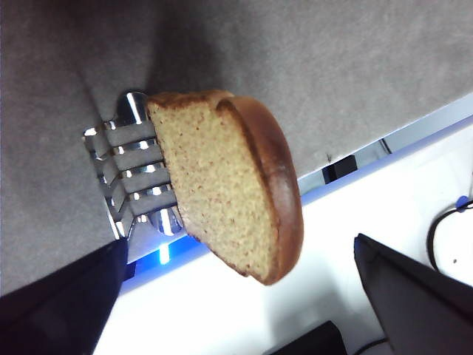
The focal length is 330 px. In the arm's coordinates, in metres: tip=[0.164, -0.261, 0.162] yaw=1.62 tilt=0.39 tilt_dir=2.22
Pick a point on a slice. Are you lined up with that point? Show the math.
Slice: pixel (222, 181)
Spot straight below the gripper: (196, 200)
Gap right in the picture ~ 0.007 m
Gap up in the picture ~ 0.018 m
Picture right, in the arm's axes = (cos(yaw), sin(yaw)) = (cos(1.62), sin(1.62)) = (-0.049, 0.999)
Picture up, in the arm's axes = (-sin(yaw), cos(yaw)) = (-0.999, -0.049)
Move = gap right * picture right + gap up * picture up = 0.007 * (-0.049, 0.999) + 0.018 * (-0.999, -0.049) = (-0.018, 0.006) m
Target = tip + move = (0.164, -0.261) + (-0.018, 0.006) = (0.146, -0.255) m
Length of the move = sqrt((-0.018)**2 + 0.006**2) = 0.019 m
Lined up (within 0.02 m)? 0.019 < 0.02, so yes
